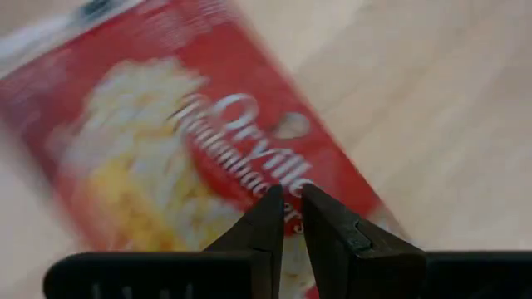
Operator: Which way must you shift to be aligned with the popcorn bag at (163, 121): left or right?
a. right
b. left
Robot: b.
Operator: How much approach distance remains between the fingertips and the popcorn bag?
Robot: 0.6 inches
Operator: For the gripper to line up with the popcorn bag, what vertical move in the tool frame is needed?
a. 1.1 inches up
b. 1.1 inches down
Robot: a.
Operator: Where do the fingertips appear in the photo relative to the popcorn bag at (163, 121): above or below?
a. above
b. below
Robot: b.
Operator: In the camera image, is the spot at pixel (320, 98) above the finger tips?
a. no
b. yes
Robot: b.
